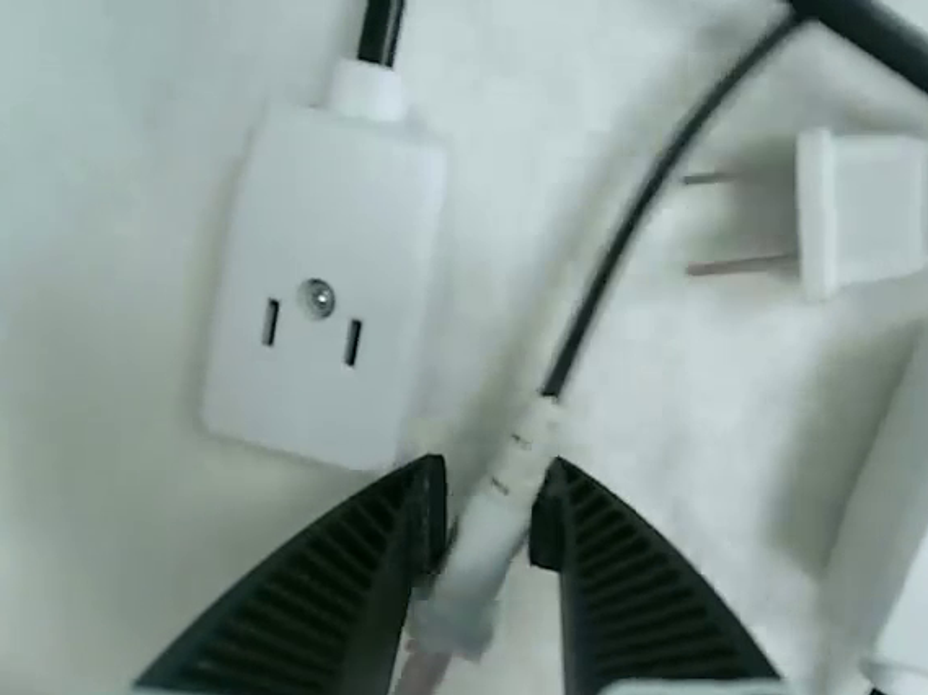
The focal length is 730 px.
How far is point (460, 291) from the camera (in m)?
0.120
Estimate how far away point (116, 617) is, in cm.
14.6
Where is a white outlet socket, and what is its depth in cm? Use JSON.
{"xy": [323, 294], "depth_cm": 11.8}
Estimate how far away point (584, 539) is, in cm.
10.6
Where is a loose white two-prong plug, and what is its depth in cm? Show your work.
Position in the image: (861, 204)
Edge pixels: (842, 288), (854, 135)
Apparent span = sqrt((854 - 842)^2 + (288 - 135)^2) = 153 px
Actual span: about 2.1 cm
Depth = focal length * actual span / apparent span = 730 * 2.1 / 153 = 10.0 cm
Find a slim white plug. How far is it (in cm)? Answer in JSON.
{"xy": [475, 563], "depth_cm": 11.9}
